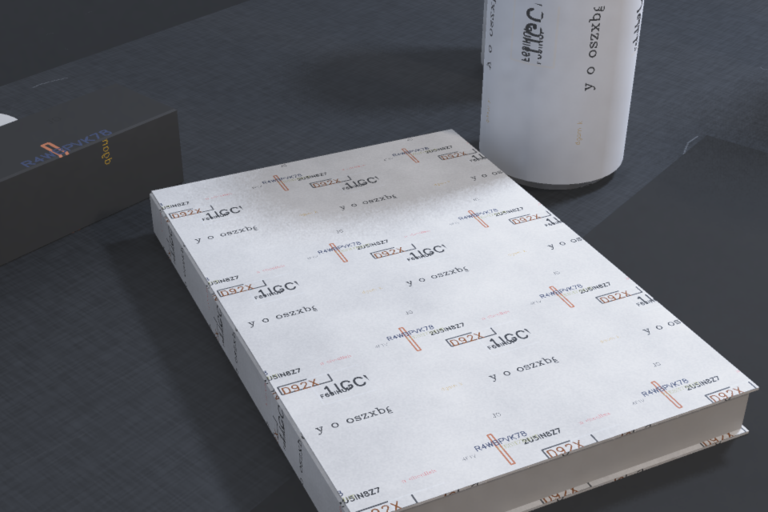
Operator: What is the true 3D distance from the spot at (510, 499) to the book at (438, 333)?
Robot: Approximately 69 millimeters.
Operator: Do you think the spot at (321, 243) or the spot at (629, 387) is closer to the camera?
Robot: The spot at (629, 387).
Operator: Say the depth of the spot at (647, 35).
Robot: Approximately 674 millimeters.
